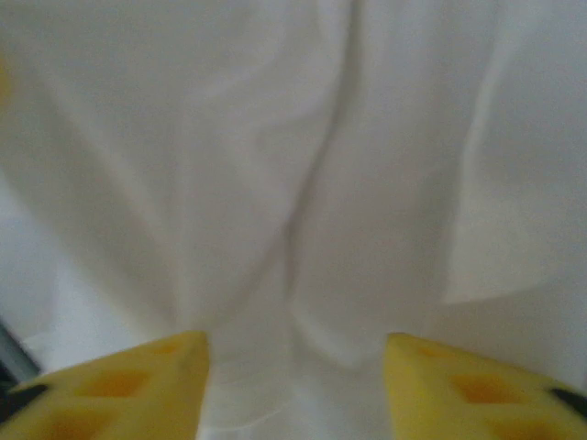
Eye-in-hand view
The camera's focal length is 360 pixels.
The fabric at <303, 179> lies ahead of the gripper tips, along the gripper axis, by 2.8 in.
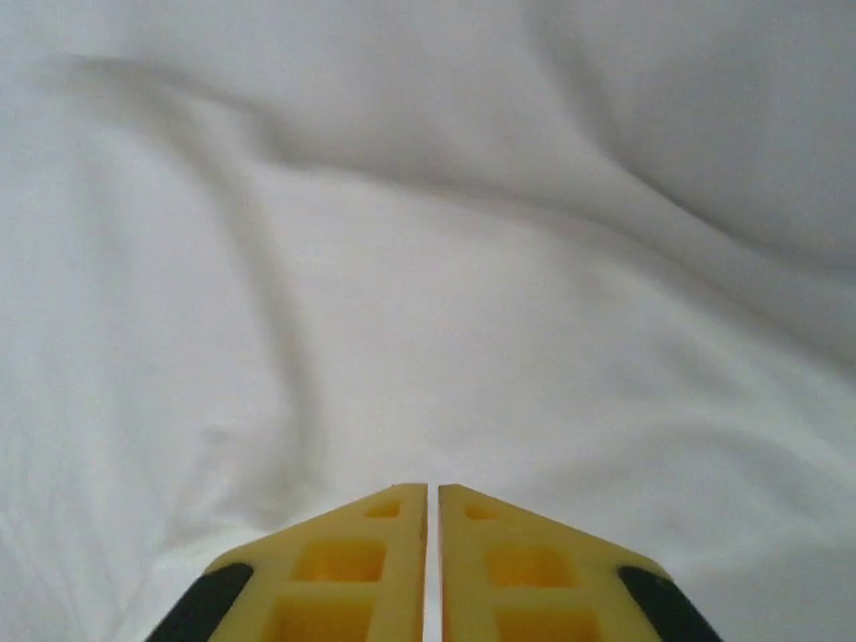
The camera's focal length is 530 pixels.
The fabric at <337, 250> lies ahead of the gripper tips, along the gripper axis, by 3.9 in.
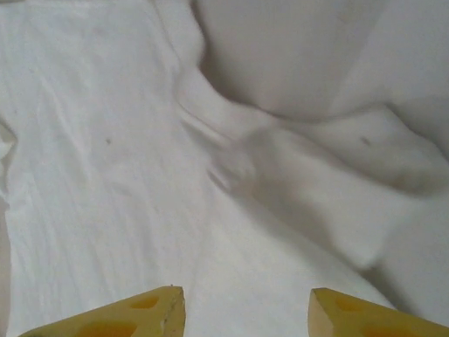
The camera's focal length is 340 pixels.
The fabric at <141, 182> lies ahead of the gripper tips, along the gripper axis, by 6.5 in.
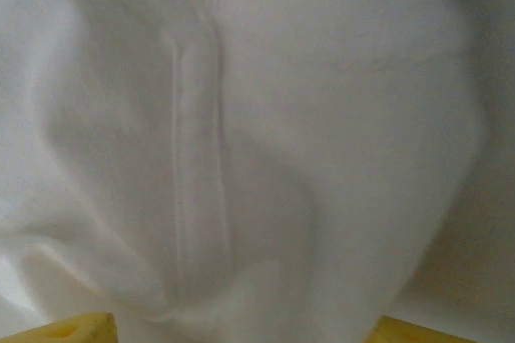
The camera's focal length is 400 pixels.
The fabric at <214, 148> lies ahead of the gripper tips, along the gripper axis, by 0.8 in.
